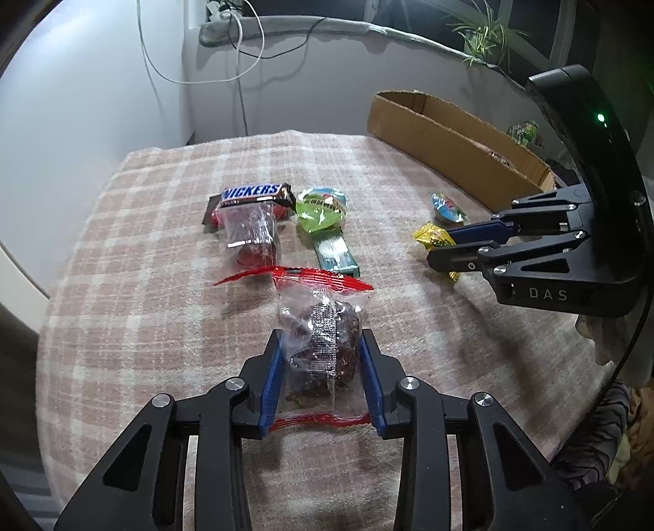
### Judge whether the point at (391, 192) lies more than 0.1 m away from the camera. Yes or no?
yes

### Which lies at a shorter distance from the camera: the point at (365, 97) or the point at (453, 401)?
Closer: the point at (453, 401)

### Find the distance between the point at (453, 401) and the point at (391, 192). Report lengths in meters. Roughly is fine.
They're about 0.20 m apart.

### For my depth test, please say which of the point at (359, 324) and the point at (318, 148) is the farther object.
The point at (318, 148) is more distant.

